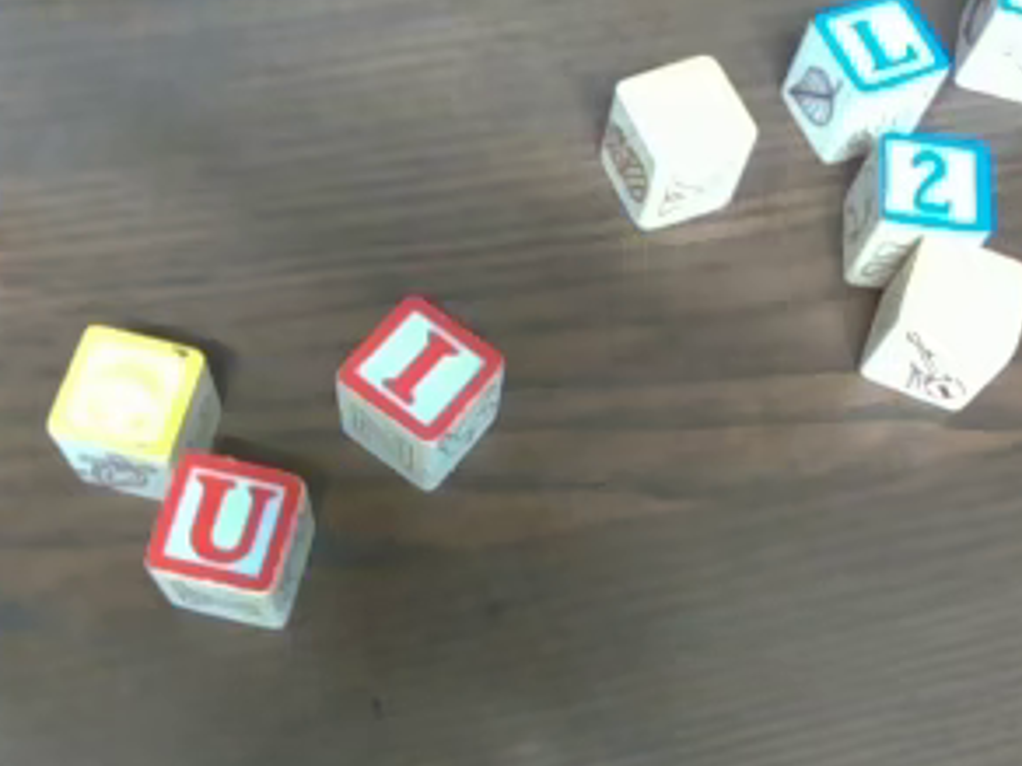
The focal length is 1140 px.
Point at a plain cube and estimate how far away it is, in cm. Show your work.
Position in the image: (680, 124)
Opposite edges: (654, 69), (703, 215)
Apparent size = sqrt((703 - 654)^2 + (215 - 69)^2) = 154 px
Physical size ≈ 4.2 cm
Depth = focal length * physical size / apparent size = 1140 * 4.2 / 154 = 31.1 cm
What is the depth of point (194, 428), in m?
0.278
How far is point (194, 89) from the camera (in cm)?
33.5
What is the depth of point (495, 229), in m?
0.323
